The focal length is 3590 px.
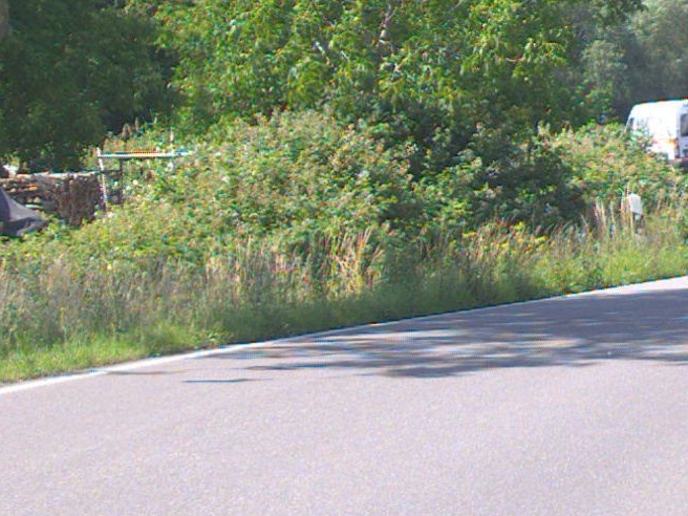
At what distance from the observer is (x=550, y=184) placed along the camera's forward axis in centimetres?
5284

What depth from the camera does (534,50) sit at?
168ft

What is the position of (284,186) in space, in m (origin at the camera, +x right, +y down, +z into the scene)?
(-0.74, -0.89, 45.11)

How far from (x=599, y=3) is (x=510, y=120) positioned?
446 centimetres

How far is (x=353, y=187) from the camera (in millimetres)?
46614

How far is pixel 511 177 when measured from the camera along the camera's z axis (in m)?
52.6

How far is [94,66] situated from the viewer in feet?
235

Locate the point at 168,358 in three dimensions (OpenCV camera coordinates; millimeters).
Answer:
(-1101, 626, 22700)

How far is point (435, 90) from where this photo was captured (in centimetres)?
5106

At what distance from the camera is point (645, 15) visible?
57.3 m

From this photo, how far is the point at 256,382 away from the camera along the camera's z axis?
20346 millimetres

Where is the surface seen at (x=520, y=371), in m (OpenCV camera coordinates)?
(1.02, 0.66, 20.78)

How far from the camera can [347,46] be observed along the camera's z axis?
57222 millimetres
